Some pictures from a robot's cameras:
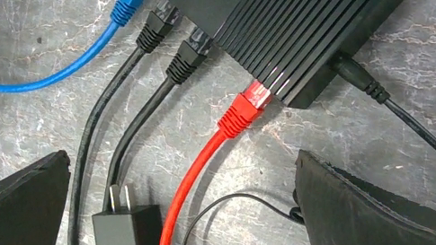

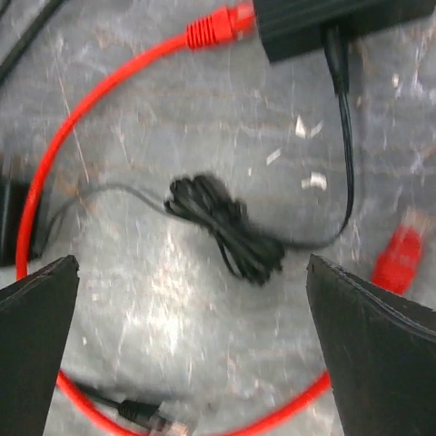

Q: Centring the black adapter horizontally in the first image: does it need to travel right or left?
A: right
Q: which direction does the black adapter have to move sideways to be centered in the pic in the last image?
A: left
